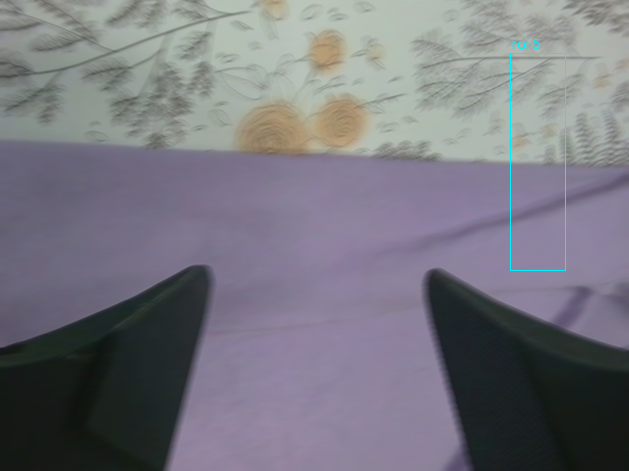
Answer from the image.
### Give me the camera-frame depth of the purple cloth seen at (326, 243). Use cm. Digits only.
25.1

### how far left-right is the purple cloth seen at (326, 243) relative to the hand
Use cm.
right: 0.6

